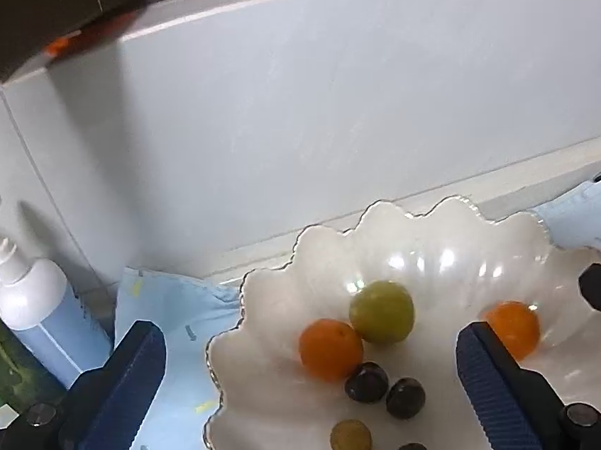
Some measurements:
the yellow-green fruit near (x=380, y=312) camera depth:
29.5 centimetres
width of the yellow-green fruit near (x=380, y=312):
4.6 centimetres
